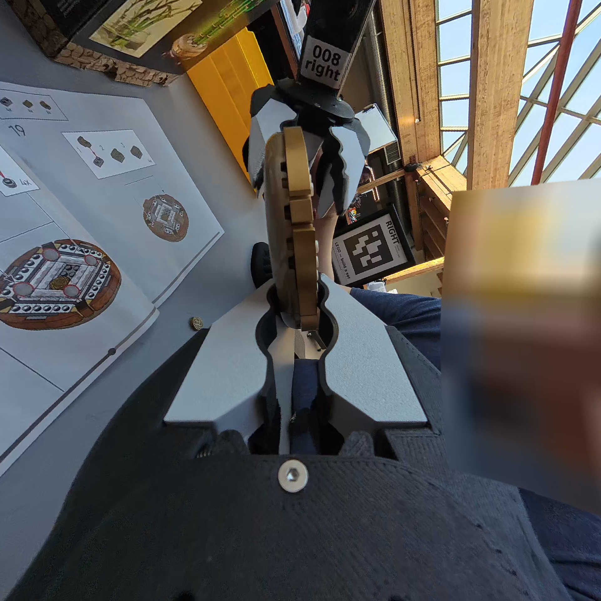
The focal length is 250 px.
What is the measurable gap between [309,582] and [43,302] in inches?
7.67

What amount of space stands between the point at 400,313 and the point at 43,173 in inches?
18.97

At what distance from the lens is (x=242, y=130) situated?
473 millimetres

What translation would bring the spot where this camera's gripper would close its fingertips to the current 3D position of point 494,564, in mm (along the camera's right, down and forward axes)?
(31, 56, -113)

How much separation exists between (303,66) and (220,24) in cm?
14.2

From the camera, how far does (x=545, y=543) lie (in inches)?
9.95

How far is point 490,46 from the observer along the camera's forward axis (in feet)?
10.485

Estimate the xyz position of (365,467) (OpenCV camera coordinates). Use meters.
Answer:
(0.013, 0.034, 0.051)

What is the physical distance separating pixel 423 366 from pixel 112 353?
0.199 meters

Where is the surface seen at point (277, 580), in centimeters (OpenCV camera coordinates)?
(-0.3, 4.3, 3.8)

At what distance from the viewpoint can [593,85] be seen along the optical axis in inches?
175.79

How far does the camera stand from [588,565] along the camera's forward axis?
237mm

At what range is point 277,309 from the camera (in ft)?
0.423

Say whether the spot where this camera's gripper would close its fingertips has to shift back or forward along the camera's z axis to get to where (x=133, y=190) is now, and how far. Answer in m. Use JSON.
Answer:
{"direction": "forward", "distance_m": 0.095}

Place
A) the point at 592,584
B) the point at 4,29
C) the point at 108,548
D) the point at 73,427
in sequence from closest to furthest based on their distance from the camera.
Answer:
the point at 108,548, the point at 73,427, the point at 4,29, the point at 592,584

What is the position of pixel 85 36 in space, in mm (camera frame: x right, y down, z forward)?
(-172, -210, 201)

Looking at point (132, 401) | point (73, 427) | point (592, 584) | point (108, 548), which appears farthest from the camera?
point (592, 584)

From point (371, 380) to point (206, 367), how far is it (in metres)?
0.051

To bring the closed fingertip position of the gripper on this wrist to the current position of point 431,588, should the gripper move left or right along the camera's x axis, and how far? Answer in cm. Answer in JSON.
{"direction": "right", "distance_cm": 2.0}

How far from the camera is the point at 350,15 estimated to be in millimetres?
188

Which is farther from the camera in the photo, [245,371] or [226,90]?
[226,90]

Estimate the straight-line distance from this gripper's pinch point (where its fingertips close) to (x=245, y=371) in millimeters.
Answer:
85

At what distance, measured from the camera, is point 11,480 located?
12.6 centimetres

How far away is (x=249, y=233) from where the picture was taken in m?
0.475

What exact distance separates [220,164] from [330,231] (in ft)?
0.773

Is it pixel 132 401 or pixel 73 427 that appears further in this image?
pixel 73 427

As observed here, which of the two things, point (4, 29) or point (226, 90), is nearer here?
point (4, 29)
